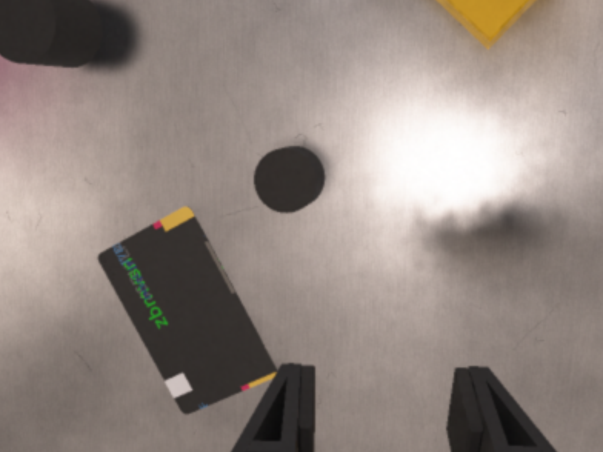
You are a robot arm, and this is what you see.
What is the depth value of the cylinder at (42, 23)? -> Depth: 10.1 in.
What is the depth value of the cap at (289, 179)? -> Depth: 10.2 in.
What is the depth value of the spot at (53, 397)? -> Depth: 12.9 in.
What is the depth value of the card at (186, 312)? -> Depth: 11.7 in.
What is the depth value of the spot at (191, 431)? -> Depth: 12.2 in.
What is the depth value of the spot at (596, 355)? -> Depth: 10.1 in.
